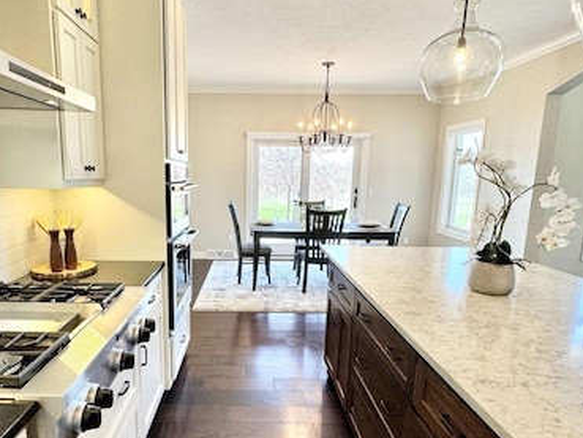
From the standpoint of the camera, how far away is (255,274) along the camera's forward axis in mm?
4964

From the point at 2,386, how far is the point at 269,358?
245 centimetres

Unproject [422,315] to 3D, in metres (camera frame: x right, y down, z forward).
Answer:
(0.48, 0.37, 1.62)

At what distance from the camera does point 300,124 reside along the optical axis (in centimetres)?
617

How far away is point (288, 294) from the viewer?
490cm

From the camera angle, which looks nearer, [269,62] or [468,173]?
[269,62]

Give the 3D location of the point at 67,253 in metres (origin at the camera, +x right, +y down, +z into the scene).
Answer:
(-1.17, 0.18, 2.00)

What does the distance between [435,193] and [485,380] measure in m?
6.28

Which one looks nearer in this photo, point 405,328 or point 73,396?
point 73,396

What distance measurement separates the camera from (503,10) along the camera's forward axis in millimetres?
3739

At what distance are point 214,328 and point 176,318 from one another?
4.13 ft

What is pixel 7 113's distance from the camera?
1739 mm

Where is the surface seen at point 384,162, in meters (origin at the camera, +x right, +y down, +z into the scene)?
(1.42, -0.87, 6.95)

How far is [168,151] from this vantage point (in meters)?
2.42

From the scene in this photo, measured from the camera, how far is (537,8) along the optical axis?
3.73 m

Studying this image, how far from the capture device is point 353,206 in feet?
22.7

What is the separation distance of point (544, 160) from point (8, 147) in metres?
4.98

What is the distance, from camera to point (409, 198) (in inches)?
280

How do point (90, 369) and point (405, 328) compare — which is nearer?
point (90, 369)

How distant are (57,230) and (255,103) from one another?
498 centimetres

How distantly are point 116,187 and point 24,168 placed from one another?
0.59 metres

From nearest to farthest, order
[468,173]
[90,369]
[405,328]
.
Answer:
[90,369] → [405,328] → [468,173]

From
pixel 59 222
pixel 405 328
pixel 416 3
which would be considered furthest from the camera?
pixel 416 3
